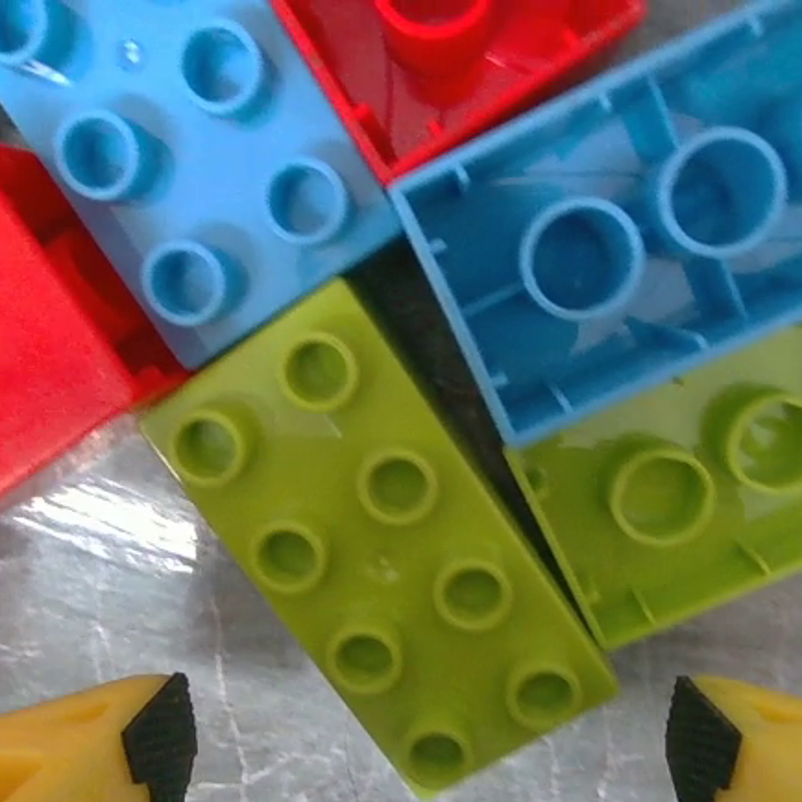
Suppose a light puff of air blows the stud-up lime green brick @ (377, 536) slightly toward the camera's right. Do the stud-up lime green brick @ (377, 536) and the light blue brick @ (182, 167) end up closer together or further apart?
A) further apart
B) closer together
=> A
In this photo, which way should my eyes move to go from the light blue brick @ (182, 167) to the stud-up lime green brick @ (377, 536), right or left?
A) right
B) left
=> A
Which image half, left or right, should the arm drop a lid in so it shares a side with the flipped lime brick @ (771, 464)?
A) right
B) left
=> A
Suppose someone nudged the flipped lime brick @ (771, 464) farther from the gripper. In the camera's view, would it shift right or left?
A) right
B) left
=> A
